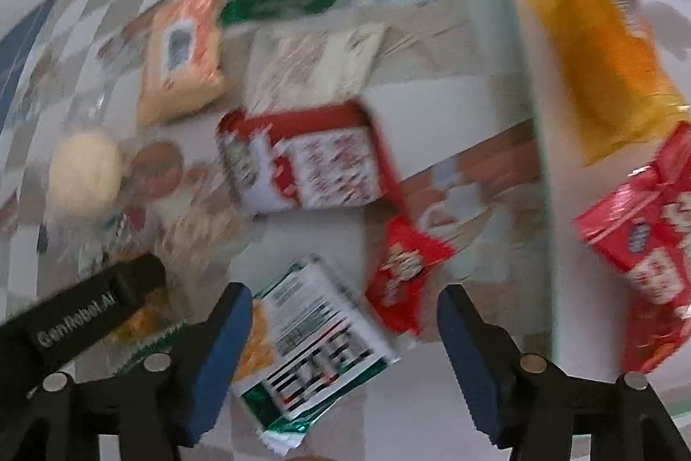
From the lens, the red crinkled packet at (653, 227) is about nine centimetres away.
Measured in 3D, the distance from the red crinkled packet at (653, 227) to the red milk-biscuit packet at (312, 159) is thirteen centimetres.
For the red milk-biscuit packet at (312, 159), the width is four centimetres.
